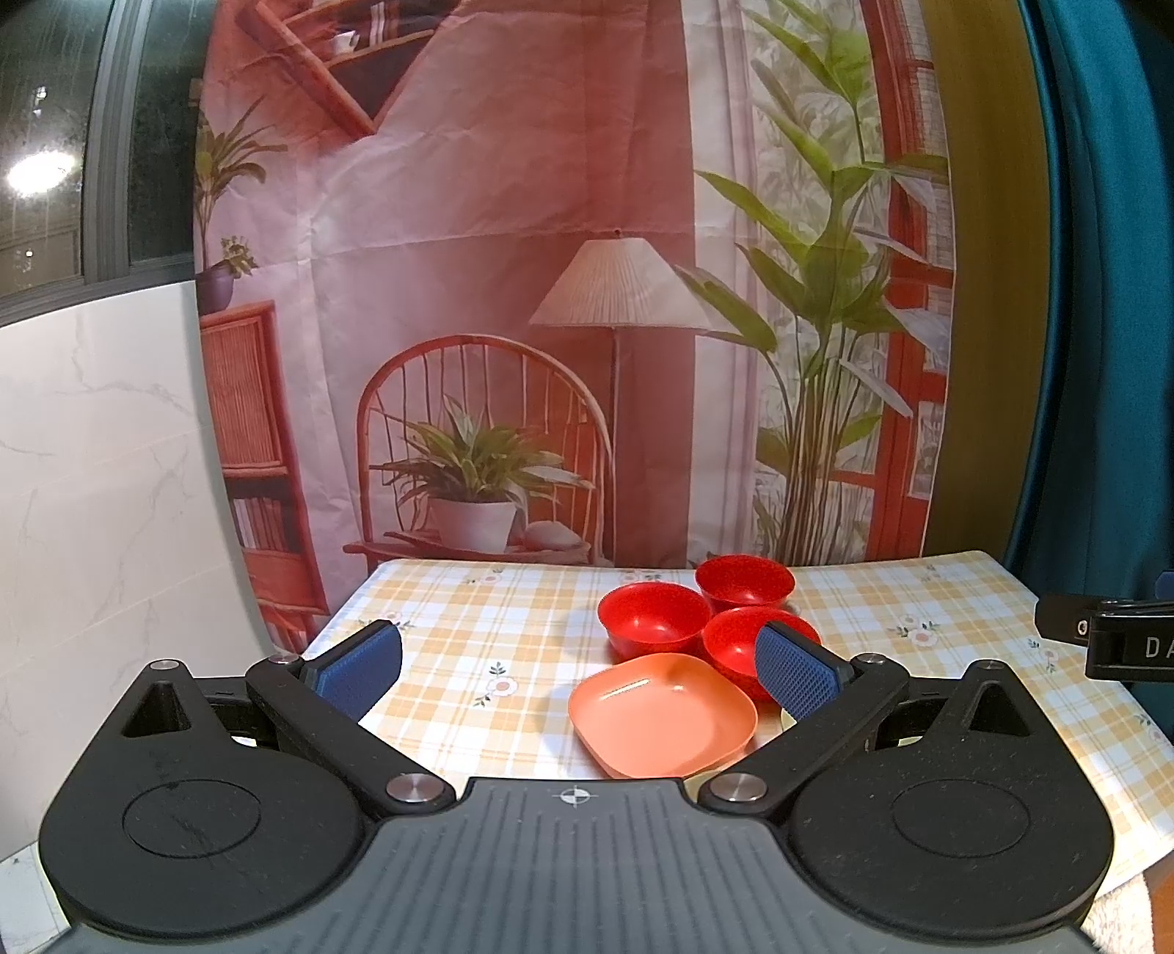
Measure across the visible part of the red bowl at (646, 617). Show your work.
Real size ≈ 11.7 cm
Opposite edges: (603, 624), (710, 610)
Size in the image = sqrt((710 - 603)^2 + (624 - 610)^2) = 108 px
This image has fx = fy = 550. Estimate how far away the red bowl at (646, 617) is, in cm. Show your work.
Distance = focal length * real size / size in the image = 550 * 11.7 / 108 = 59.6 cm
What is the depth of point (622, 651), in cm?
54.5
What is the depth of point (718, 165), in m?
0.626
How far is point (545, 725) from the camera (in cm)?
48.2
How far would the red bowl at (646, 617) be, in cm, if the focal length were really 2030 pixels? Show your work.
Distance = focal length * real size / size in the image = 2030 * 11.7 / 108 = 219.9 cm
